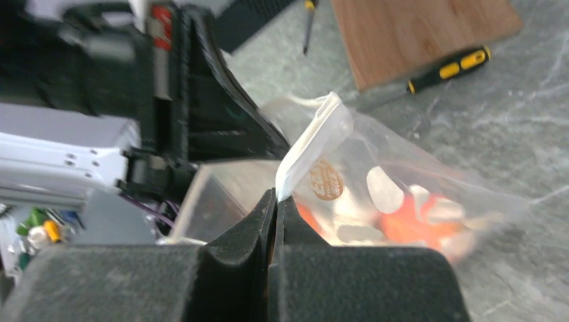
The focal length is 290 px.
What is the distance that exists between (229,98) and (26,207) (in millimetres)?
991

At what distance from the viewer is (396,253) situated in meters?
0.033

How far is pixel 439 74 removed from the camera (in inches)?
15.49

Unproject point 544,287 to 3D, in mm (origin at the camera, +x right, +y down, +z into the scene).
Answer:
(268, 134, 303)

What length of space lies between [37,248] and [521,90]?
1066 millimetres

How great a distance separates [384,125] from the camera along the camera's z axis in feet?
1.409

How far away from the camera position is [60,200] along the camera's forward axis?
2.231 ft

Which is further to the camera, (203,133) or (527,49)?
(527,49)

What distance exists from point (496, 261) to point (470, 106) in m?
0.195

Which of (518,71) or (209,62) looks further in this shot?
(518,71)

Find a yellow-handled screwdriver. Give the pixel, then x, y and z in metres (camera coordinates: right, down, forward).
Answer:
[446,70], at (0.210, -0.119, 0.386)

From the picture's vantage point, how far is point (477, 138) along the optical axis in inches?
14.54

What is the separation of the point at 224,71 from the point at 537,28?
42.0 cm

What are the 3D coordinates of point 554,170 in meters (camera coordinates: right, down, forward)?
(0.299, 0.012, 0.325)

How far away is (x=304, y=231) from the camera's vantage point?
0.297 feet

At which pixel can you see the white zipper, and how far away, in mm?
[315,137], 128 mm

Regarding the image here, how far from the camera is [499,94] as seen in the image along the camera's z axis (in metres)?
0.372

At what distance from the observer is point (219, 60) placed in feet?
0.627

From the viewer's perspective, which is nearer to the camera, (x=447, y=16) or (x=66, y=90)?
(x=66, y=90)
